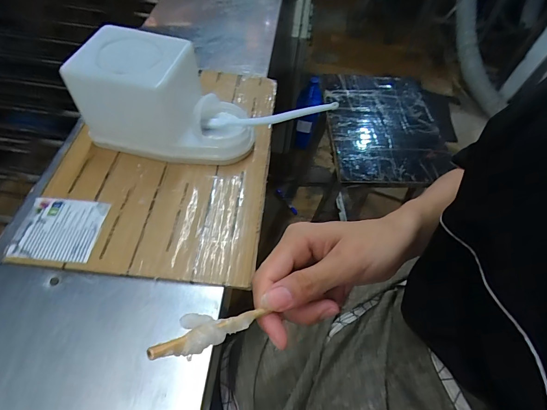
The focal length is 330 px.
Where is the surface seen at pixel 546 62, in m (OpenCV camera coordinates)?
(1.398, -0.730, 1.682)

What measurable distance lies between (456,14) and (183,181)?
214.4 cm

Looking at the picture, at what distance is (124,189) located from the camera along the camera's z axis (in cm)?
37.5

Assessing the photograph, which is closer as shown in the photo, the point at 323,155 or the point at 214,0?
the point at 214,0

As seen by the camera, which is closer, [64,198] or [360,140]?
[64,198]

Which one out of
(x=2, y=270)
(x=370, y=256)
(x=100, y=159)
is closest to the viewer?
(x=370, y=256)

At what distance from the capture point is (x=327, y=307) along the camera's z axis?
21.3 cm

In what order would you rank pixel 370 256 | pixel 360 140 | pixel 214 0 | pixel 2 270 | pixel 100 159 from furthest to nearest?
pixel 360 140 → pixel 214 0 → pixel 100 159 → pixel 2 270 → pixel 370 256

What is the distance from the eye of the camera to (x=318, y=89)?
1413mm

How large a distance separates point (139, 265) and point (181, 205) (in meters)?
0.080

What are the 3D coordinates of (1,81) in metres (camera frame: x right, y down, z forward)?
(-0.478, -0.217, 0.577)

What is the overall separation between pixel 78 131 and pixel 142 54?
14.3 centimetres

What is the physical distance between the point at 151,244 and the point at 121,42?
221mm

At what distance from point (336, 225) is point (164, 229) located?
7.73 inches

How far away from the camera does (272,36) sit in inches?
23.85

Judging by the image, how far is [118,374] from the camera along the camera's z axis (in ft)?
0.885

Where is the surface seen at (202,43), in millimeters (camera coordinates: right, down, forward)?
(-122, -280, 570)

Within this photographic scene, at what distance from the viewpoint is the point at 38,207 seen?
0.352 meters

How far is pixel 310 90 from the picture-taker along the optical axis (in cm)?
139.8

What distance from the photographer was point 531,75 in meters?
1.767

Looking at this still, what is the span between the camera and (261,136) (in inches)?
17.06

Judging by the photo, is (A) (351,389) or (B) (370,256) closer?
(B) (370,256)

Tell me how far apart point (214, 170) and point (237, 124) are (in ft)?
0.207
